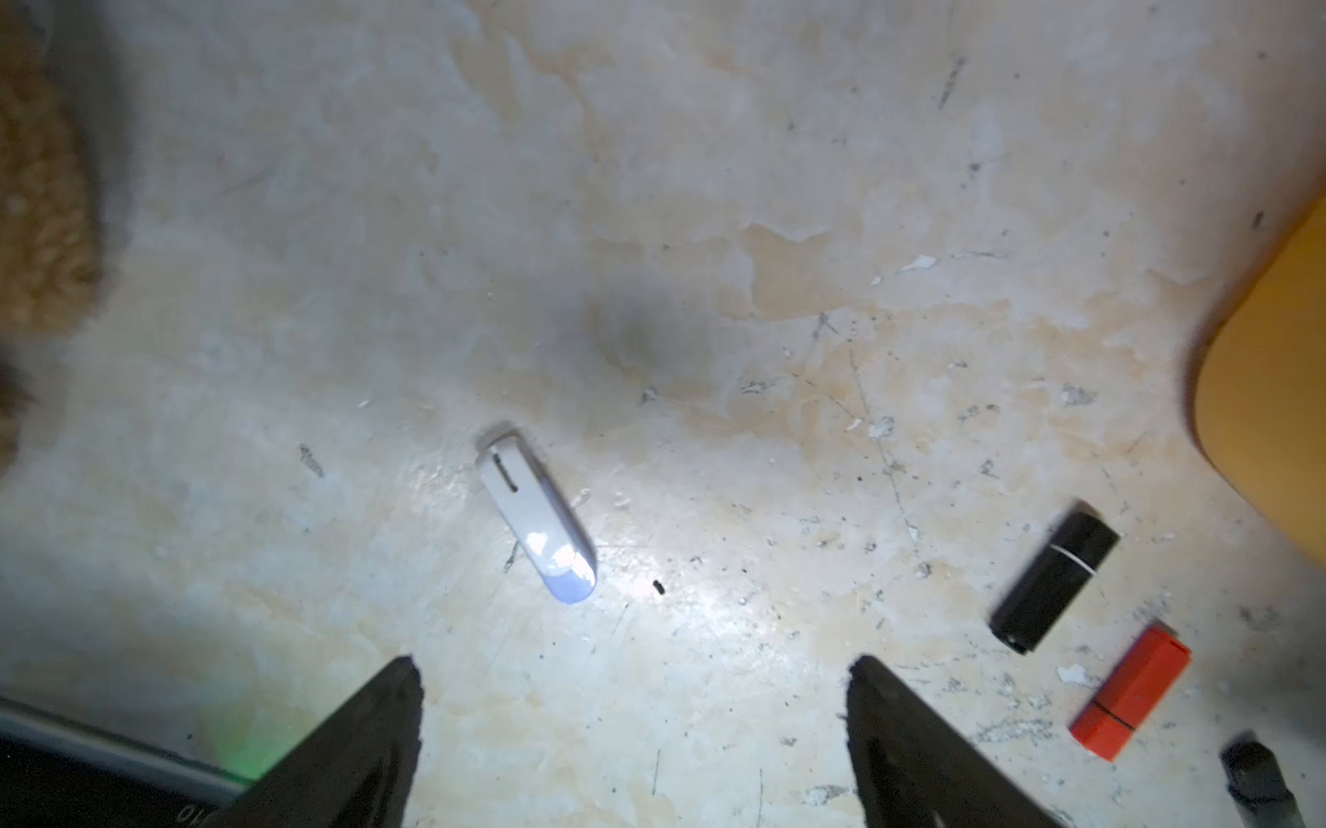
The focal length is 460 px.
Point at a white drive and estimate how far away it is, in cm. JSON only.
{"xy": [537, 511], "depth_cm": 15.6}
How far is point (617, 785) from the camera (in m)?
0.186
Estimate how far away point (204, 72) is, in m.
0.135
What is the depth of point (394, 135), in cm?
14.2
